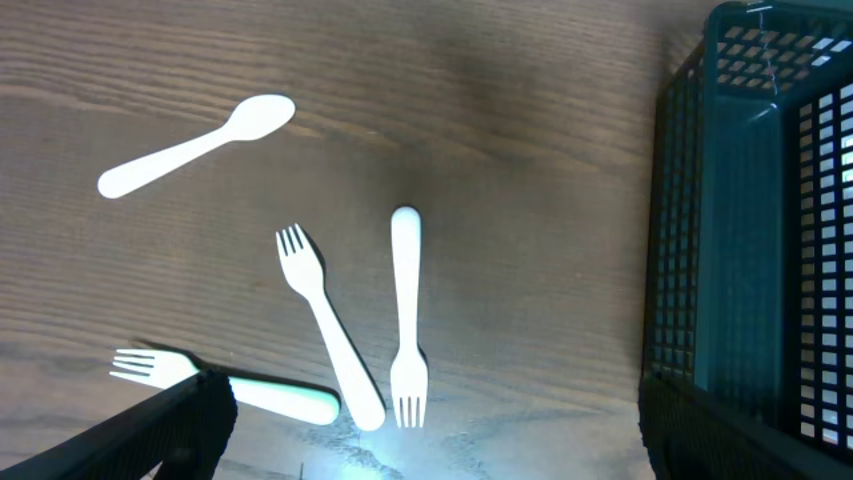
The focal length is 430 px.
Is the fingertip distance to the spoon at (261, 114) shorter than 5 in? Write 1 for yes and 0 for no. 0
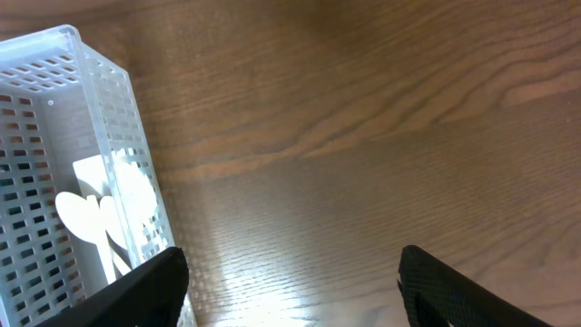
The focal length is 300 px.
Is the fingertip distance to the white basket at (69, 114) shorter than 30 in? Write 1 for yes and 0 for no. 1
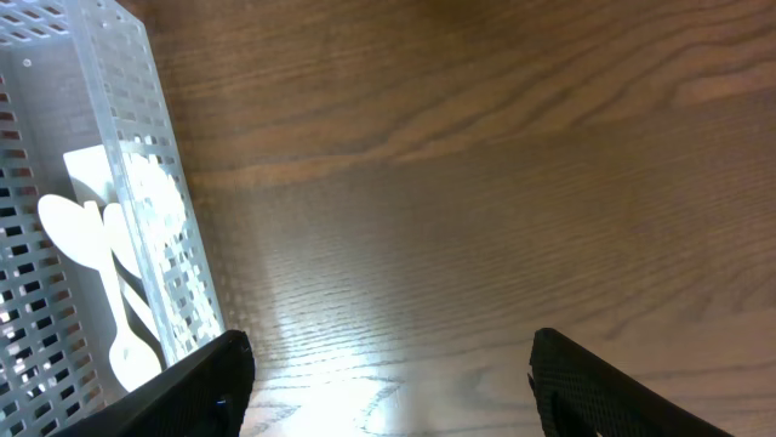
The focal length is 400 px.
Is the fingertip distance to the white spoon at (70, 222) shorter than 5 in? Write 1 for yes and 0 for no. 0
